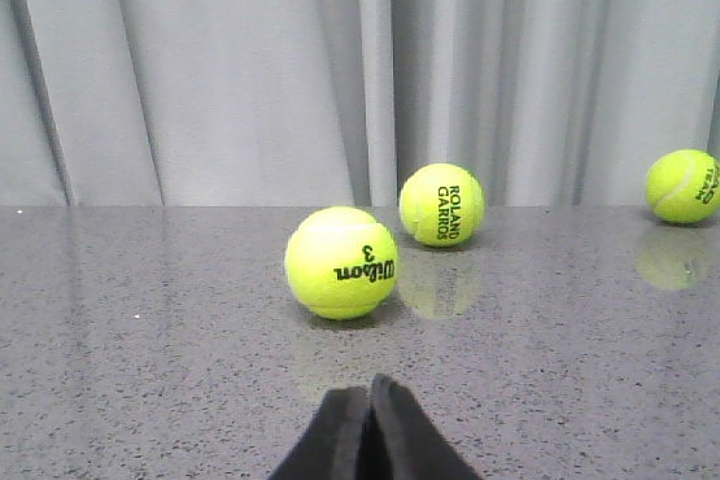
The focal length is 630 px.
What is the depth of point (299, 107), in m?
0.62
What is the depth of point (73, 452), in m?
0.27
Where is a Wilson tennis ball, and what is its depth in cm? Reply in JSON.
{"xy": [341, 262], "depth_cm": 35.5}
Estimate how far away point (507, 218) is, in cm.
60.5
